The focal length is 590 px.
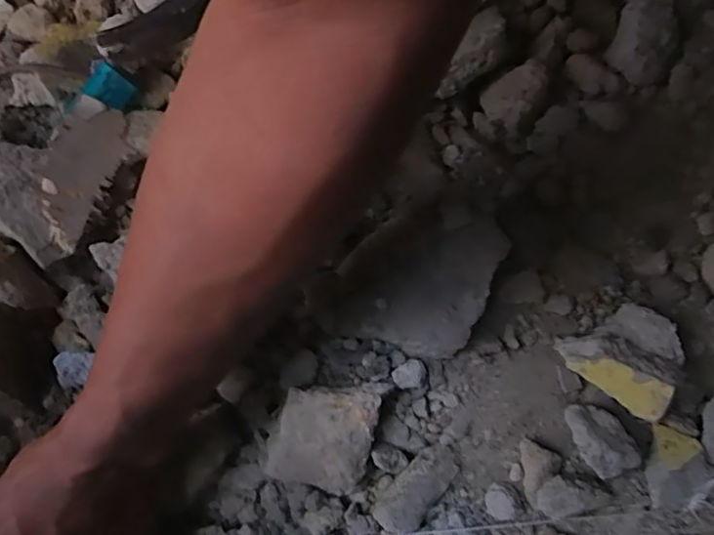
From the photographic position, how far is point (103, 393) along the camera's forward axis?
0.830 ft

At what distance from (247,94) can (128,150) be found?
0.193 meters

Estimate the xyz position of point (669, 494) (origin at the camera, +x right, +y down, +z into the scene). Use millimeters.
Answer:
(171, 124, 323)

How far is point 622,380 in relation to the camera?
31.4 centimetres

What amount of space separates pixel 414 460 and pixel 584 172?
201 mm

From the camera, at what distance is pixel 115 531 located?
0.969 feet

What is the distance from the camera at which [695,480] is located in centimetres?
32.1

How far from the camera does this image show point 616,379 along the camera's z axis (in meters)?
0.315

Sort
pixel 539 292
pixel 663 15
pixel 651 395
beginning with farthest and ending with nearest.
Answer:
1. pixel 663 15
2. pixel 539 292
3. pixel 651 395

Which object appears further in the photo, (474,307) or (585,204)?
(585,204)

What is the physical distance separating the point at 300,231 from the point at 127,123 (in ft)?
0.675

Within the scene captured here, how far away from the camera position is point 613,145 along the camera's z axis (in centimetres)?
37.1

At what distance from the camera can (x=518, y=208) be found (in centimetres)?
36.5

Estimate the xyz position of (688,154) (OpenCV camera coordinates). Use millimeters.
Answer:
(206, -70, 368)

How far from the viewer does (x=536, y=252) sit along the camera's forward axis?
14.01 inches

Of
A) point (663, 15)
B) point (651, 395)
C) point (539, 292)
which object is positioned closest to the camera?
point (651, 395)

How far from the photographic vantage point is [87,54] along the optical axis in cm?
37.1

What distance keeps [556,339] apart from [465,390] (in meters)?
0.061

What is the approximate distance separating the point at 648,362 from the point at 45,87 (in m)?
0.380

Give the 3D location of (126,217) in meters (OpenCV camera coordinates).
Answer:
(-0.140, -0.030, 0.358)

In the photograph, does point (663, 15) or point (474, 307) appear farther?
point (663, 15)

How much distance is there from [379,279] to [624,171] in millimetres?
169
